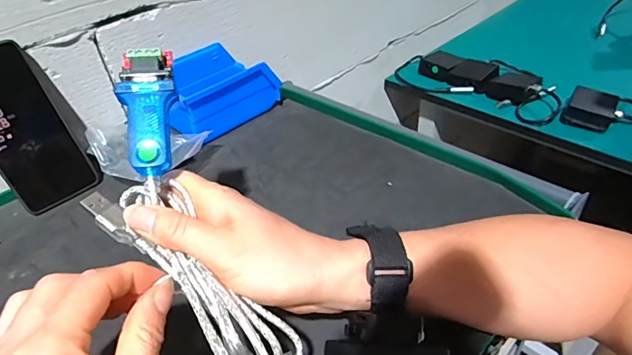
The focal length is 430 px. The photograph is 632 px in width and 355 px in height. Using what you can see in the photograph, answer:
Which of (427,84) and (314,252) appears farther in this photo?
(427,84)

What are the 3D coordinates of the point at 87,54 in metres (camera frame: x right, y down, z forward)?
(-0.254, -0.136, 0.483)

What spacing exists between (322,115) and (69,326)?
1.389 ft

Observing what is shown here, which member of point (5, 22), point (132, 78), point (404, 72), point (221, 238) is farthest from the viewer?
point (404, 72)

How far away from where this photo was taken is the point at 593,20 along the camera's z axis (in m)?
1.020

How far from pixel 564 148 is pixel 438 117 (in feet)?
0.864

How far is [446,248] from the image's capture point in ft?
0.881

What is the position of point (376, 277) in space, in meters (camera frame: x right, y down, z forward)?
(0.035, 0.058, 0.248)

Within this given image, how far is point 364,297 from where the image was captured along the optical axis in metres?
0.249

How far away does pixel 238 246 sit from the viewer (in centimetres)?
23.3

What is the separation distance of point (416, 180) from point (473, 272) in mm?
192

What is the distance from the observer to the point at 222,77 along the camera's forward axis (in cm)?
61.2

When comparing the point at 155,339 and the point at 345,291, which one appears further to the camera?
the point at 345,291

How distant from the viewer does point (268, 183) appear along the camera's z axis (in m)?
0.462

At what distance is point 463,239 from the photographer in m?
0.274

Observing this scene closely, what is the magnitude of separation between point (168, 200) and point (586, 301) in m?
0.273

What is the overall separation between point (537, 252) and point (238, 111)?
1.249ft

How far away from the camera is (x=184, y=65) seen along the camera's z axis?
58.4 cm

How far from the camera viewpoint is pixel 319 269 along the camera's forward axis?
24.0cm

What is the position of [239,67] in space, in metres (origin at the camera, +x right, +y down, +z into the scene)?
(-0.107, -0.154, 0.614)

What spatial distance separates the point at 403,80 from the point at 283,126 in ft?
1.349

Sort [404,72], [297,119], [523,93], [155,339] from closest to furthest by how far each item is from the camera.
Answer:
[155,339]
[297,119]
[523,93]
[404,72]

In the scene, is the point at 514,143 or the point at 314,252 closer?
the point at 314,252
